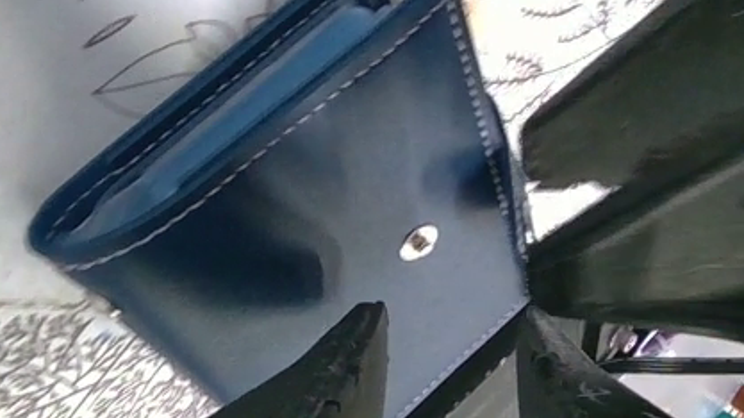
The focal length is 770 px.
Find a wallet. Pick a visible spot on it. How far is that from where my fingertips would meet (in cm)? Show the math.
Where the fingertips would meet: pixel (447, 319), depth ≈ 14.9 cm
Wallet: pixel (305, 192), depth ≈ 13.9 cm
Ahead = object depth − fingertip depth = 13.9 − 14.9 = -1.0 cm
Right of the fingertips ≈ -2.5 cm
Down from the fingertips ≈ -2.4 cm
Total distance = √(ahead² + right² + down²) = √((-1.0)² + (-2.5)² + (-2.4)²) = 3.6 cm
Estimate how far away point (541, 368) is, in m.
0.107
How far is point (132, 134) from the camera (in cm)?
12.2
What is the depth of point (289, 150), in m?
0.131
